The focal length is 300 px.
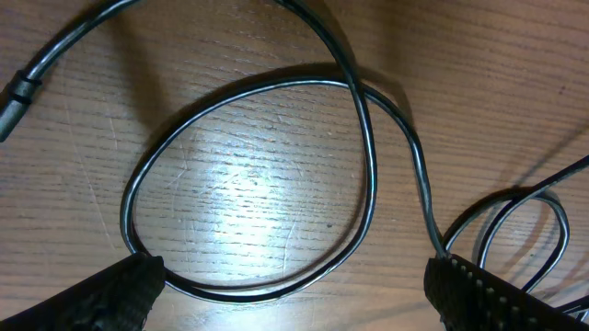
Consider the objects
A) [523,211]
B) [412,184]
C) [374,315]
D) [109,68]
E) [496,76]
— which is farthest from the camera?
[374,315]

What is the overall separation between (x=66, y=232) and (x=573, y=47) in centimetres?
24.2

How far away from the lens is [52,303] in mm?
62

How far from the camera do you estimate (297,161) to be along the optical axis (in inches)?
5.35

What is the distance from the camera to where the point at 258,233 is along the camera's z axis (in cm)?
15.2

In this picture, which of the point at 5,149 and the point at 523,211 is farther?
the point at 523,211

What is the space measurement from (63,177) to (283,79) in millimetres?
98

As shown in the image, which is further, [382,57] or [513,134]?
[513,134]

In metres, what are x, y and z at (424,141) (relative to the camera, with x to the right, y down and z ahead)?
(0.061, -0.012, 0.142)

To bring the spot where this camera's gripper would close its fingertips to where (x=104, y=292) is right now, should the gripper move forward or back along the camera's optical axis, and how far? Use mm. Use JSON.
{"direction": "back", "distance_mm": 22}

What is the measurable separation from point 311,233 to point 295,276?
0.032 m

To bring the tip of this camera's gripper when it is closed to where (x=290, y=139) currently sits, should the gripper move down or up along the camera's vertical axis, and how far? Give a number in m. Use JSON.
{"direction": "up", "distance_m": 0.045}

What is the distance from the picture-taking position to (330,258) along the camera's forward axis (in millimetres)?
170

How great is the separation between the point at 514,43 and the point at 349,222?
0.110 m

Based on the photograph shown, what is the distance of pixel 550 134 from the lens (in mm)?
154

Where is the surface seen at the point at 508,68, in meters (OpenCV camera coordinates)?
(0.094, -0.043, 0.132)

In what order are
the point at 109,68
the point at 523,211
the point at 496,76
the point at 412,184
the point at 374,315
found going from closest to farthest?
1. the point at 109,68
2. the point at 496,76
3. the point at 412,184
4. the point at 523,211
5. the point at 374,315

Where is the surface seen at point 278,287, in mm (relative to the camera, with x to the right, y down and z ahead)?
(-11, 71, 174)

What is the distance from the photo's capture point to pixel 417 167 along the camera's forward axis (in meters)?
0.144

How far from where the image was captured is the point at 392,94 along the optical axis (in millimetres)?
128

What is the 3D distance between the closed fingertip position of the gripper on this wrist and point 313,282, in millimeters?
84

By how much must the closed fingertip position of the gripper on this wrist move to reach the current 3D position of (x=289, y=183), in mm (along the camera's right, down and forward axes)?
(-2, -25, 46)

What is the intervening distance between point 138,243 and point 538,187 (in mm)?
213

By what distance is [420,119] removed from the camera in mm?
136

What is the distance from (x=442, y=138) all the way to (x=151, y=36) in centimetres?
13.1

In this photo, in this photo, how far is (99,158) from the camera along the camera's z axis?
0.120 metres

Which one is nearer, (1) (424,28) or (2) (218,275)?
(1) (424,28)
